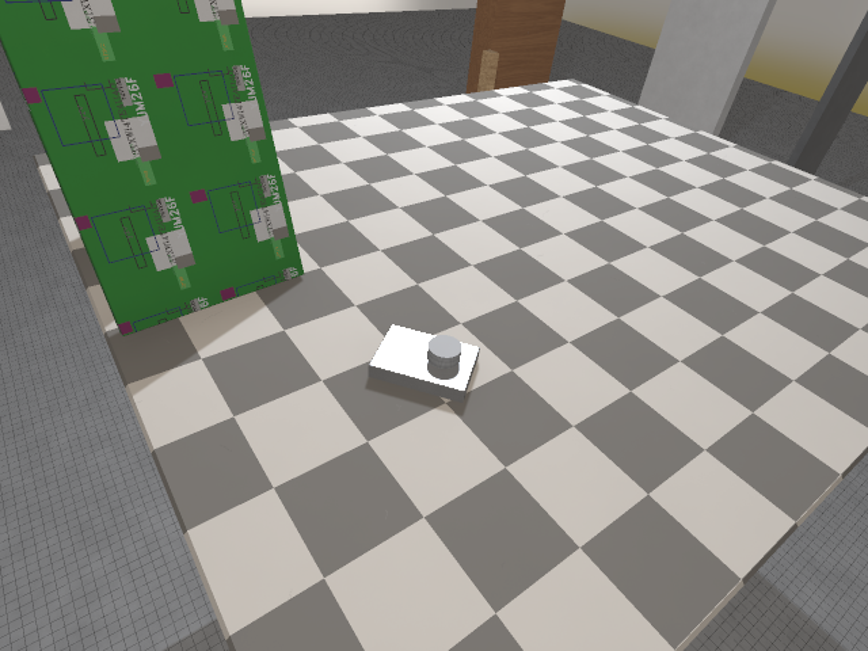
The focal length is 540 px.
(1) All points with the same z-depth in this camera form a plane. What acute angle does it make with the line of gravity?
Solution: around 40°
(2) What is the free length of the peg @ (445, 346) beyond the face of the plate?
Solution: around 1.0 cm
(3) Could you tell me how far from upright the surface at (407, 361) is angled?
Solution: around 90°
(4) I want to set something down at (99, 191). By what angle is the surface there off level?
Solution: around 72°
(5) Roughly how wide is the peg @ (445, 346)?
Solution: around 2.1 cm
